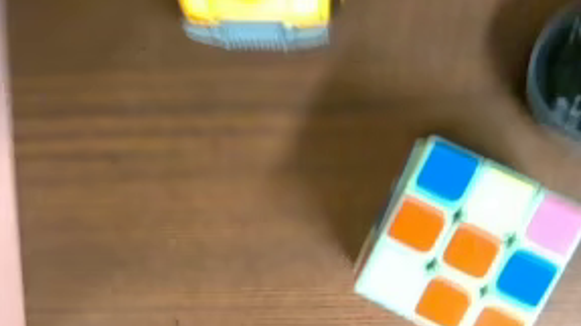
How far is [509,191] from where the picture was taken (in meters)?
0.215

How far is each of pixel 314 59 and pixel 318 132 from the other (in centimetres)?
3.0

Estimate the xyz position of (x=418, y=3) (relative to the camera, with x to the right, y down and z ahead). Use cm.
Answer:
(5.1, -6.4, 27.4)

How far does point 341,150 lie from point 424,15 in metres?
0.064

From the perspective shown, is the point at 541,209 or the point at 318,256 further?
the point at 318,256

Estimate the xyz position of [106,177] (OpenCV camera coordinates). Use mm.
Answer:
(-81, 6, 284)

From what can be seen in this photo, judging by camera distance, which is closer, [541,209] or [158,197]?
[541,209]

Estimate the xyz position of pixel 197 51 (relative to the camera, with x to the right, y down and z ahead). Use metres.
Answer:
(-0.040, -0.047, 0.281)

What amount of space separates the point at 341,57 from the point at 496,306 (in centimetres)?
11.7

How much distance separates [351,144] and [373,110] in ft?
0.055

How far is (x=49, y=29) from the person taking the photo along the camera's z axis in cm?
28.6

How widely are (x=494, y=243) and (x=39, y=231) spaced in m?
0.192

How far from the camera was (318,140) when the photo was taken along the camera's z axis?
0.277 meters

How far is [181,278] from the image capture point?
0.281 metres

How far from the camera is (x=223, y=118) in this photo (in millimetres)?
280

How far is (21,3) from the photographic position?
287 mm

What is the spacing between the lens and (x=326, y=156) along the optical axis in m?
0.276

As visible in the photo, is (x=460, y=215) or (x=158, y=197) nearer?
(x=460, y=215)

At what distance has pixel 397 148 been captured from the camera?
274mm

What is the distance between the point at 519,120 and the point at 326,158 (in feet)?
0.254

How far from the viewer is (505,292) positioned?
215 millimetres
